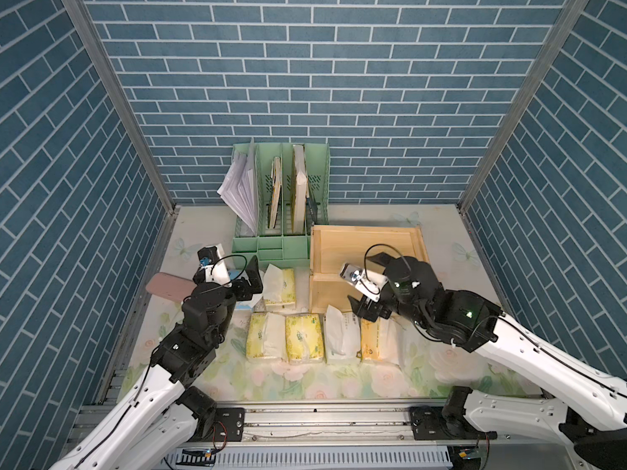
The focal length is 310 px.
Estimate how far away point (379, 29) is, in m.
0.791
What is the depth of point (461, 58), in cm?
85.2
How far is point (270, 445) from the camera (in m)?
0.729
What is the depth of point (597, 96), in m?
0.703
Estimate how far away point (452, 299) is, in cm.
50.3
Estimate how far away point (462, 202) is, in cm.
125.9
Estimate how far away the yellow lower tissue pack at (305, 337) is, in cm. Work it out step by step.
Endpoints: (286, 337), (324, 337)
Actual size ≈ 10.3 cm
Size in pixels = 324 − 286 = 38 px
Distance from the camera = focal length × actual size / size in pixels = 310 × 10.3 / 38 = 84.0 cm
